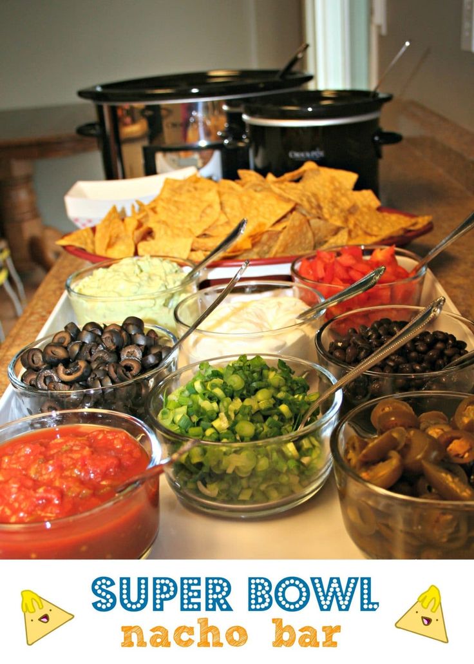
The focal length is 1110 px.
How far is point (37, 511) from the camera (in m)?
0.752
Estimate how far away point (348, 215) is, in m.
1.173
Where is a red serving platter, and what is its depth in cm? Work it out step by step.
Pixel: (278, 260)
Endpoints: (69, 252), (432, 228)
Span in pixels = sqrt((432 - 69)^2 + (252 - 228)^2) = 364 px
Real span ≈ 37.0 cm
Distance from the camera = focal length * real span / span in pixels = 1110 * 37.0 / 364 = 112.8 cm
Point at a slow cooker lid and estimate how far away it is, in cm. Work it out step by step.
Pixel: (195, 87)
Endpoints: (77, 93), (312, 77)
Span in pixels = sqrt((312 - 77)^2 + (93 - 77)^2) = 236 px
Real span ≈ 30.2 cm
Distance from the camera = focal length * real span / span in pixels = 1110 * 30.2 / 236 = 142.0 cm
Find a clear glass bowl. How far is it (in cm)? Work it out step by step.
Pixel: (263, 474)
Endpoints: (166, 466), (328, 443)
Span in pixels = sqrt((328 - 166)^2 + (466 - 443)^2) = 164 px
Real span ≈ 11.7 cm
Distance from the camera = focal length * real span / span in pixels = 1110 * 11.7 / 164 = 79.2 cm
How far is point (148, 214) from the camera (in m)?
1.207
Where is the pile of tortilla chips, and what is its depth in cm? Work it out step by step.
Pixel: (264, 209)
Endpoints: (60, 241), (428, 217)
Span in pixels = sqrt((428 - 60)^2 + (241 - 217)^2) = 369 px
Real span ≈ 38.7 cm
Distance from the camera = focal length * real span / span in pixels = 1110 * 38.7 / 369 = 116.4 cm
